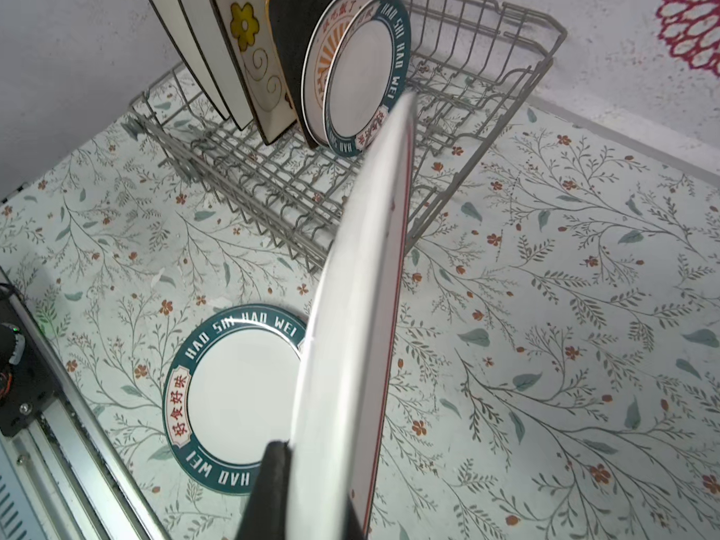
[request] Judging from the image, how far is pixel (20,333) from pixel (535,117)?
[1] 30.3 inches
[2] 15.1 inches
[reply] 1
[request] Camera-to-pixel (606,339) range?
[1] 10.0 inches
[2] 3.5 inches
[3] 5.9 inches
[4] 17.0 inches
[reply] 4
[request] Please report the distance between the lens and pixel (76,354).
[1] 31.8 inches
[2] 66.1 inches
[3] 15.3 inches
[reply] 3
